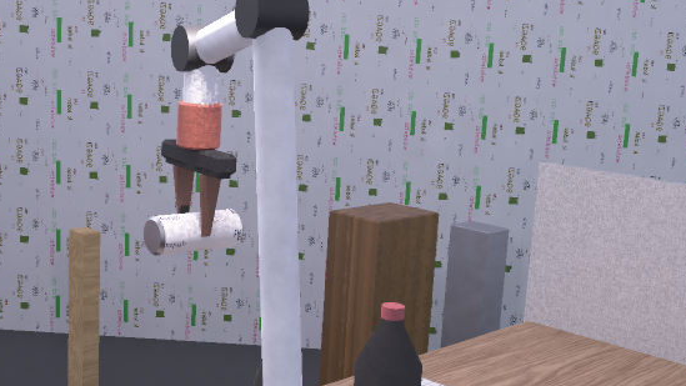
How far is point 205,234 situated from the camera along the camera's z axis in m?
1.394

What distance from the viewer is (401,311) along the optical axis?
1.318 metres

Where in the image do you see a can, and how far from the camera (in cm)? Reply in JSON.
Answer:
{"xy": [189, 232], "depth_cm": 138.2}

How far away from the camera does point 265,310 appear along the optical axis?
3.921 ft

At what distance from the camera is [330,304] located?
8.949ft

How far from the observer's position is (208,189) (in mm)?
1376

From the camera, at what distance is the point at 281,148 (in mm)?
1184

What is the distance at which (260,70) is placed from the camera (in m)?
1.184

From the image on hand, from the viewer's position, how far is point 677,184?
7.018 feet
